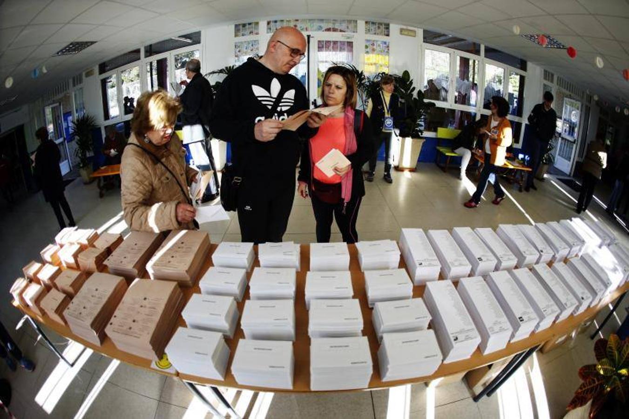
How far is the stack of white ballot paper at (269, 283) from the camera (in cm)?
127.9
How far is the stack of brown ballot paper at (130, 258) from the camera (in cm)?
149.1
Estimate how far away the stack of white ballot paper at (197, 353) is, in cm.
103.5
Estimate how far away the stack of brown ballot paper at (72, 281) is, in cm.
136.4
